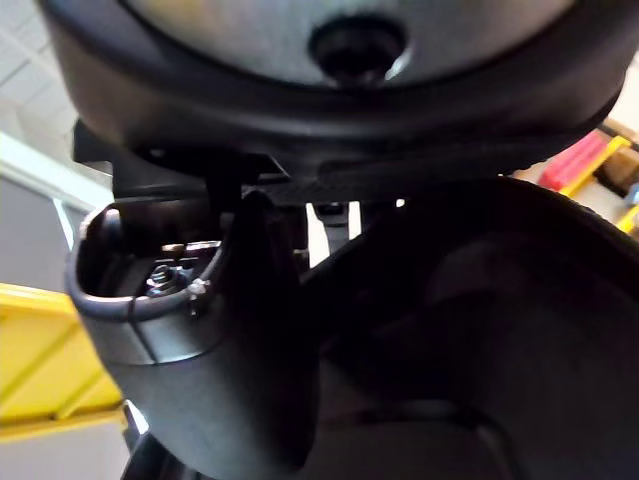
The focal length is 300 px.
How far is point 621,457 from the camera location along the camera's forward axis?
0.089m

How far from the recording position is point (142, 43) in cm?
4.9

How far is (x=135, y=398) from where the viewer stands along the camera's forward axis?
6.1 centimetres

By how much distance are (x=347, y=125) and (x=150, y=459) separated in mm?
163

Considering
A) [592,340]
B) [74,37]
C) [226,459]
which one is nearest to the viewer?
[74,37]

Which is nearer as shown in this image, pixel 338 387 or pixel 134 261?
pixel 134 261

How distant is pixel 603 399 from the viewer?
9.1cm

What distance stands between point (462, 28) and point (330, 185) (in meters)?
0.037

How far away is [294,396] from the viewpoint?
3.01 inches

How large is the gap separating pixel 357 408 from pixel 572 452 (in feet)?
0.218

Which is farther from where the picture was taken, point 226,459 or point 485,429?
point 485,429

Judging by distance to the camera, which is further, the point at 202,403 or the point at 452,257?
the point at 452,257

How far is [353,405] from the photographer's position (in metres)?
0.114

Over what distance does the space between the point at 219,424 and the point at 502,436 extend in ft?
0.298

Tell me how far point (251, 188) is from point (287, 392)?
0.050 meters

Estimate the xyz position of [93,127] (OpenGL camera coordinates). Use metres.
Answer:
(-0.048, 0.024, -0.062)

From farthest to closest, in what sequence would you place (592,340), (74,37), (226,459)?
1. (592,340)
2. (226,459)
3. (74,37)

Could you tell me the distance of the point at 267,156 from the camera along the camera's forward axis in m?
0.062

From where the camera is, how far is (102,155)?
0.068 metres

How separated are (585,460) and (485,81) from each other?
110 millimetres

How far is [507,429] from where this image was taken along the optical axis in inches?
3.89

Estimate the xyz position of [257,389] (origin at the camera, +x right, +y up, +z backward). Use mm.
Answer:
(-15, -32, -67)

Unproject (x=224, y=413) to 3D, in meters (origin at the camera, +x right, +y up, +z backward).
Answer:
(-0.022, -0.036, -0.064)
